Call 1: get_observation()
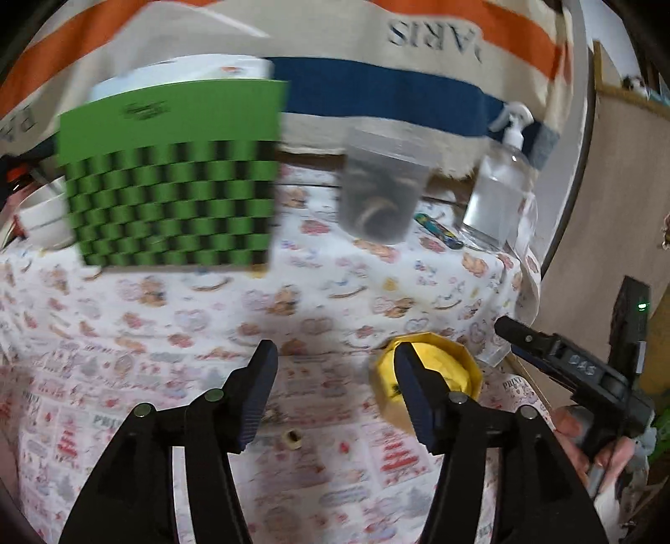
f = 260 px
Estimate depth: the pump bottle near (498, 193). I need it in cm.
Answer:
Roughly 27.8 cm
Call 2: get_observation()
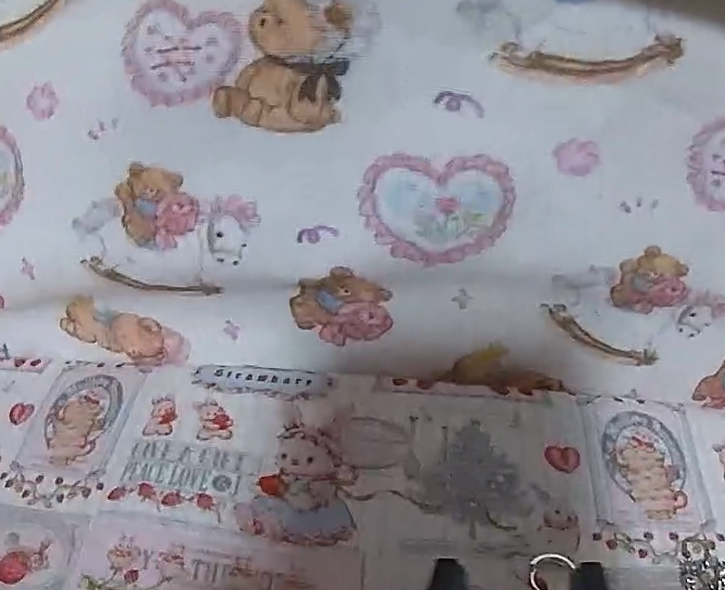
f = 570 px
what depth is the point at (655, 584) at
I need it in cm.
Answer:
Roughly 11.6 cm
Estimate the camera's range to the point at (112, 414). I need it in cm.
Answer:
Roughly 16.1 cm
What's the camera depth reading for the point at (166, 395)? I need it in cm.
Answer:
Roughly 16.7 cm
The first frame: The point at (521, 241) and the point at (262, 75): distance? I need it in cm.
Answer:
Roughly 36.7 cm
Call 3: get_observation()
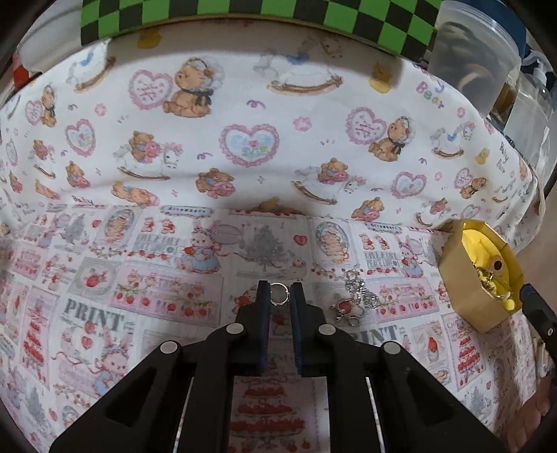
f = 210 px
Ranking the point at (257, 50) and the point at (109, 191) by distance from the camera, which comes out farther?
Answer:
The point at (109, 191)
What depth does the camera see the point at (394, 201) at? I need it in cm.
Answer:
Roughly 16.8 cm
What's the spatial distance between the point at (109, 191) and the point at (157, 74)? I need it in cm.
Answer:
Roughly 11.2 cm
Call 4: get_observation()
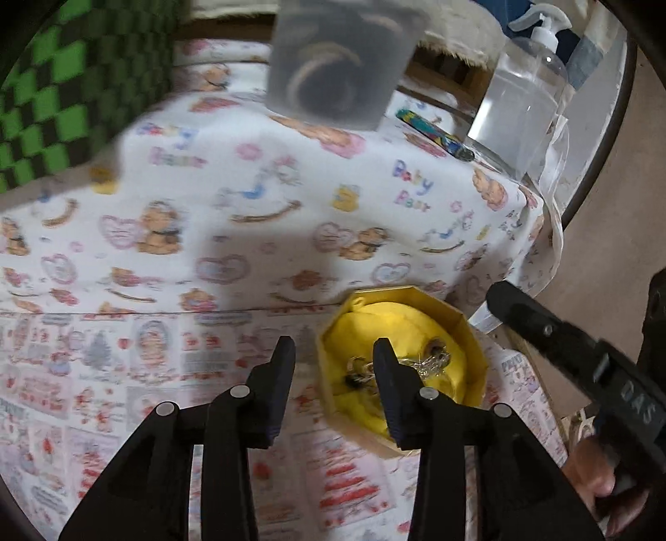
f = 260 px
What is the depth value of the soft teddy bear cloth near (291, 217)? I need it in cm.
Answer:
Roughly 14.1 cm
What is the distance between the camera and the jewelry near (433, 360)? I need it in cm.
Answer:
Roughly 17.3 cm
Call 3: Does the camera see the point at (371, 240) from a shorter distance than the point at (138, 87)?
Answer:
No
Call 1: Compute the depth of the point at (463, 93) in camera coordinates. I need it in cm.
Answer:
Roughly 19.3 cm
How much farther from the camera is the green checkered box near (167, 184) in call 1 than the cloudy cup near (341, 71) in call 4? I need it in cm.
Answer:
3.5 cm
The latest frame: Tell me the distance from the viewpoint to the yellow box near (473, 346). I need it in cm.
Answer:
Roughly 16.9 cm
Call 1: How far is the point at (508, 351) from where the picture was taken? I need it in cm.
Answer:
Roughly 37.0 cm
